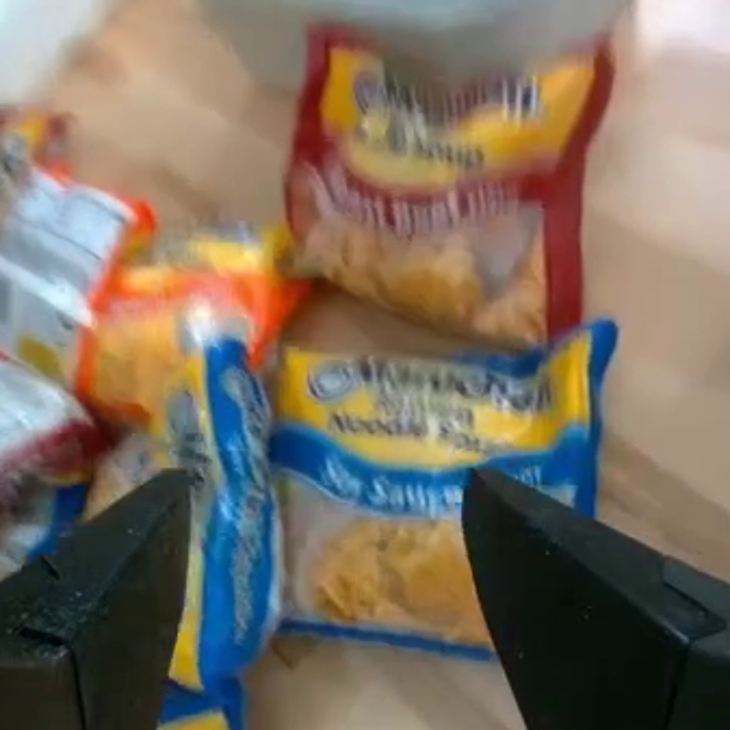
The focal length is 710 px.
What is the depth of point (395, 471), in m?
0.23
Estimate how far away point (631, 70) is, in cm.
30.0
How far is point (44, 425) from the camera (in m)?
0.30
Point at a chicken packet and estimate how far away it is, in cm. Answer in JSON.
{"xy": [438, 165], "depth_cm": 24.5}
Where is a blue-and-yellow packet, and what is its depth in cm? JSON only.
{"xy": [395, 423], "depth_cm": 24.3}
